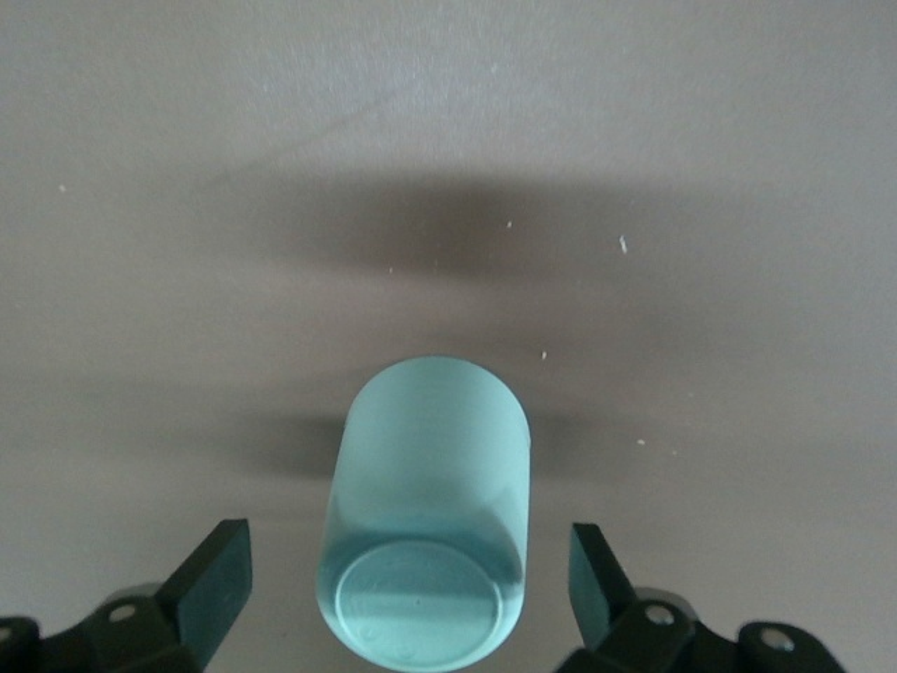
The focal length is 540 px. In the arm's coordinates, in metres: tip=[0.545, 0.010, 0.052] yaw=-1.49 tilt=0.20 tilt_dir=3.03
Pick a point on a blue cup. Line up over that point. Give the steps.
Blue cup: at (422, 568)
Where the gripper would land: (416, 536)
Offset right in the image ≈ 0.004 m
Offset up in the image ≈ 0.013 m, ignoring height (the point only appears below the landing spot because of the viewpoint)
Image right, in the arm's axes = (cos(yaw), sin(yaw)) = (cos(-1.49), sin(-1.49)) = (0.081, -0.997)
Image up, in the arm's axes = (-sin(yaw), cos(yaw)) = (0.997, 0.081)
Move = offset right × image right + offset up × image up = 0.004 × (0.081, -0.997) + 0.013 × (0.997, 0.081) = (0.013, -0.003) m
Goal = tip + move = (0.545, 0.010) + (0.013, -0.003) = (0.558, 0.007) m
Distance to move = √(0.013² + (-0.003)²) = 0.013 m
Already lined up (within 0.02 m)? 0.013 < 0.02, so yes
